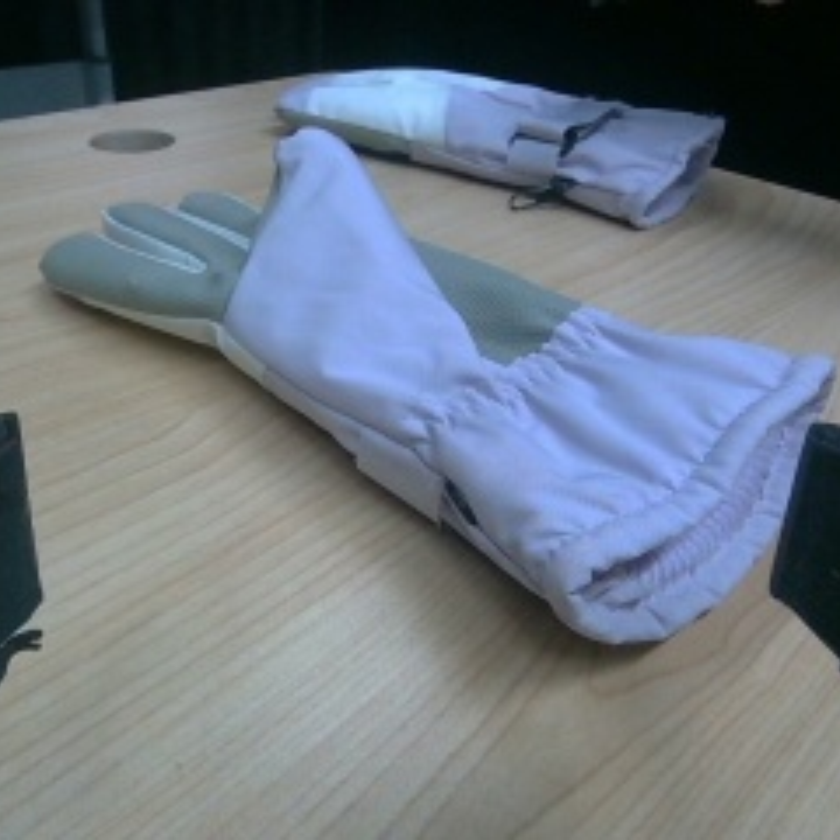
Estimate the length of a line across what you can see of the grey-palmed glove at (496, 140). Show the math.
True size ~ 23.7 cm
Opposite edges: (278, 103), (702, 176)
Size in the image = sqrt((702 - 278)**2 + (176 - 103)**2) = 430 px
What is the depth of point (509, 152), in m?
0.378
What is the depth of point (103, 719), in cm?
14.0
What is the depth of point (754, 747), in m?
0.140
